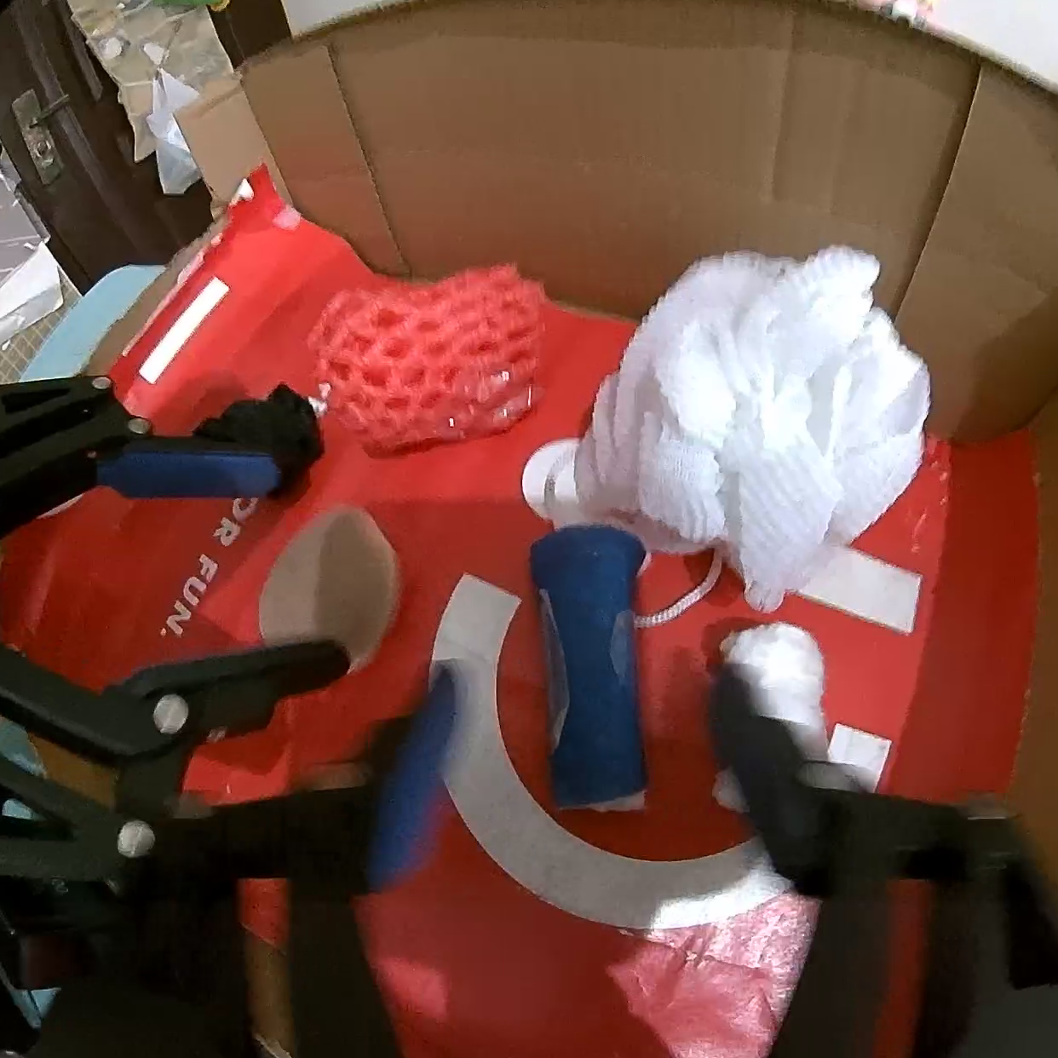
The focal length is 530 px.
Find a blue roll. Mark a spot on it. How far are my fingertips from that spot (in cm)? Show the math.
Where the fingertips would meet: pixel (585, 683), depth ≈ 12.9 cm
Blue roll: pixel (593, 665), depth ≈ 12.6 cm
Ahead = object depth - fingertip depth = 12.6 - 12.9 = -0.3 cm
Right of the fingertips ≈ 0.2 cm
Down from the fingertips ≈ -0.6 cm
Distance = √(ahead² + right² + down²) = √((-0.3)² + 0.2² + (-0.6)²) = 0.7 cm
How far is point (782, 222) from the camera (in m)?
0.131
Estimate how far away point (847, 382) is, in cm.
10.0
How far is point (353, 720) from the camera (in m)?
0.139
